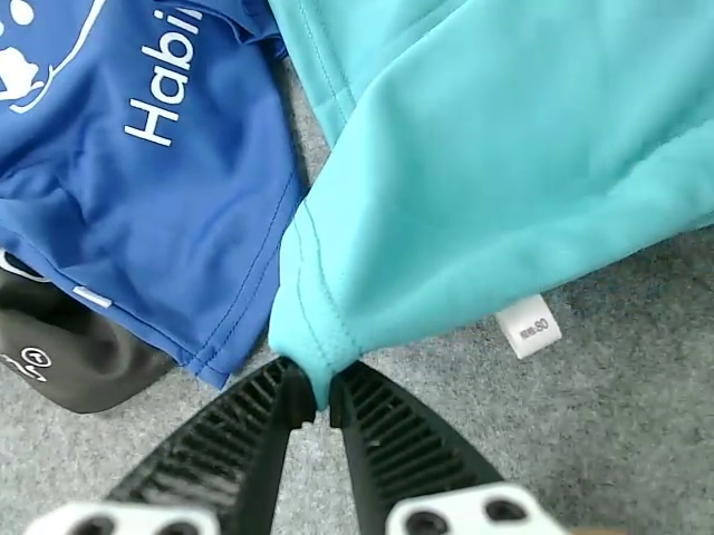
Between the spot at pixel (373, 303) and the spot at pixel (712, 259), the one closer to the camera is the spot at pixel (373, 303).
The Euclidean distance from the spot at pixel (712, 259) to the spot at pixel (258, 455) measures 17.8 cm.
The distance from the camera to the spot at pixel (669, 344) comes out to 18.7 cm.
